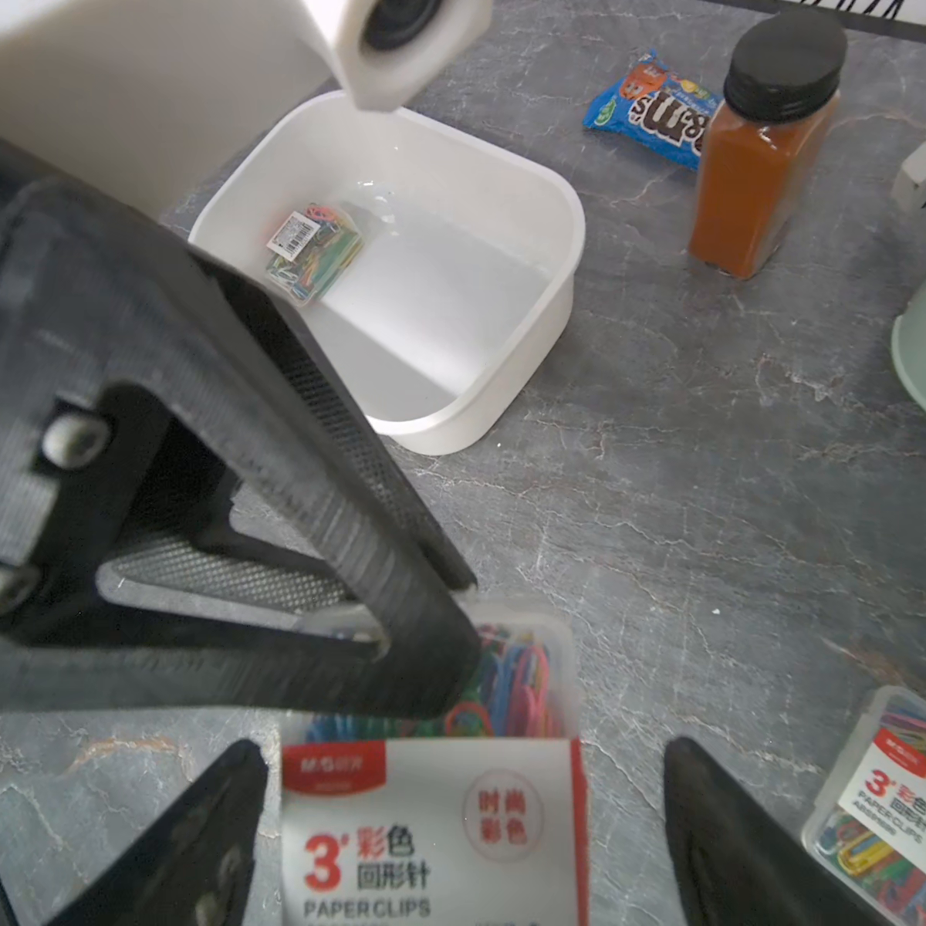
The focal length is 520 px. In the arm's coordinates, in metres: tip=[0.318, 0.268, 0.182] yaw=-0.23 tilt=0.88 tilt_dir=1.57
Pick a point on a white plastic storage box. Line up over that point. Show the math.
White plastic storage box: at (441, 319)
Where the gripper would land: (467, 756)
Offset right in the picture ≈ -0.066 m
Offset up in the picture ≈ 0.220 m
Picture right, in the arm's axes = (cos(yaw), sin(yaw)) = (cos(-0.23), sin(-0.23)) = (0.974, -0.228)
Picture up, in the arm's axes = (-sin(yaw), cos(yaw)) = (0.228, 0.974)
Move = offset right * picture right + offset up * picture up = -0.066 * (0.974, -0.228) + 0.220 * (0.228, 0.974) = (-0.014, 0.229) m
Goal = tip + move = (0.318, 0.268) + (-0.014, 0.229) = (0.304, 0.497) m
Length of the move = sqrt((-0.014)^2 + 0.229^2) = 0.229 m
Lined up to begin with (within 0.02 m)? 0.229 >= 0.02, so no
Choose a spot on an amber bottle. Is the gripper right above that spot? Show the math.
Amber bottle: at (769, 123)
Where the gripper would land: (467, 756)
Offset right in the picture ≈ 0.109 m
Offset up in the picture ≈ 0.217 m
Picture right, in the arm's axes = (cos(yaw), sin(yaw)) = (cos(-0.23), sin(-0.23)) = (0.974, -0.228)
Picture up, in the arm's axes = (-sin(yaw), cos(yaw)) = (0.228, 0.974)
Move = offset right * picture right + offset up * picture up = 0.109 * (0.974, -0.228) + 0.217 * (0.228, 0.974) = (0.156, 0.187) m
Goal = tip + move = (0.318, 0.268) + (0.156, 0.187) = (0.474, 0.455) m
Length of the move = sqrt(0.156^2 + 0.187^2) = 0.244 m
Lined up (within 0.02 m)? 0.244 >= 0.02, so no
